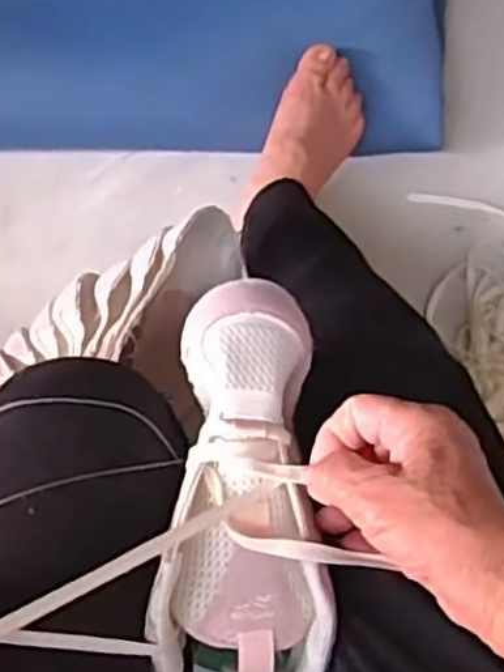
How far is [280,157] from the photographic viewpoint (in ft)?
2.475

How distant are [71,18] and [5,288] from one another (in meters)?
0.268

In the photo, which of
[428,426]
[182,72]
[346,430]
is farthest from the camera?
[182,72]

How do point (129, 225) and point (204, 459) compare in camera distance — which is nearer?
point (204, 459)

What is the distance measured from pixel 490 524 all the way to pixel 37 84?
26.05 inches

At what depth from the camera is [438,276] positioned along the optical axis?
808 mm

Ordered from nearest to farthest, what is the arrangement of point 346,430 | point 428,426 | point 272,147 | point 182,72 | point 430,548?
point 430,548 → point 428,426 → point 346,430 → point 272,147 → point 182,72

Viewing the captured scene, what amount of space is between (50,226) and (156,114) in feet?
0.496

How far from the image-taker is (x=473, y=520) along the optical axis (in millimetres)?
319

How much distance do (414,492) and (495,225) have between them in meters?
0.547

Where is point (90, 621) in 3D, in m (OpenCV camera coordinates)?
(-0.067, 0.119, 0.351)

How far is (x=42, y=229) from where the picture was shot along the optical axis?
840mm

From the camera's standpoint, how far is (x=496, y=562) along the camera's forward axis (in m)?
0.309

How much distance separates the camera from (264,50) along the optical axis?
0.828 m

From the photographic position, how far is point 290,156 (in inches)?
29.65

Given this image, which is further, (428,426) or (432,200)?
(432,200)

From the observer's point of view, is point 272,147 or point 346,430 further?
point 272,147

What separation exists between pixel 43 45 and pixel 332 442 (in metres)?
0.594

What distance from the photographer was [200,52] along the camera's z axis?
2.746ft

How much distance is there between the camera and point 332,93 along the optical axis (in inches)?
30.84

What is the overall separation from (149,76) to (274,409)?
53.7 centimetres

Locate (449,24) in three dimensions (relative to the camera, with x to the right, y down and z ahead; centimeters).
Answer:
(20.1, -31.6, 87.8)

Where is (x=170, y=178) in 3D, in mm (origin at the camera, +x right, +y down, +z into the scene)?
(-81, -155, 845)
